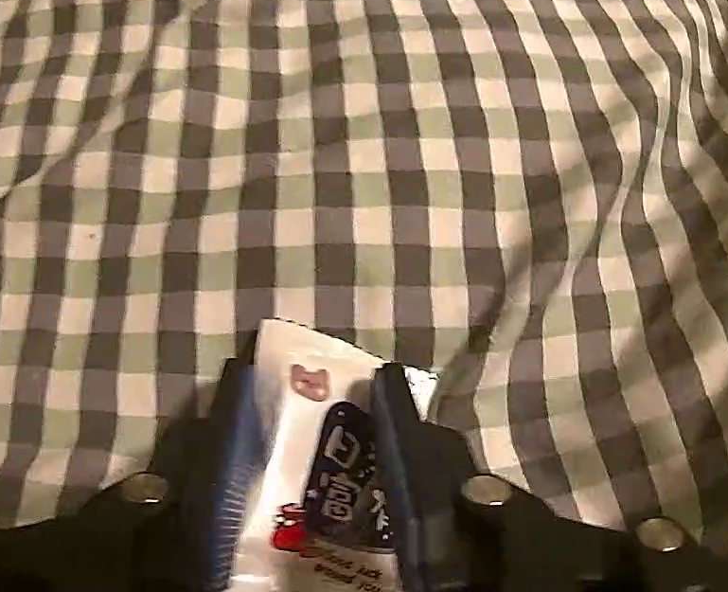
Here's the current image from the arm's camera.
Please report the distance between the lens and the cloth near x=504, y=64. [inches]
6.4

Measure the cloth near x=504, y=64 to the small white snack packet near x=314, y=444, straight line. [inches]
4.8

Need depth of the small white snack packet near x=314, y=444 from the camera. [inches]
4.6

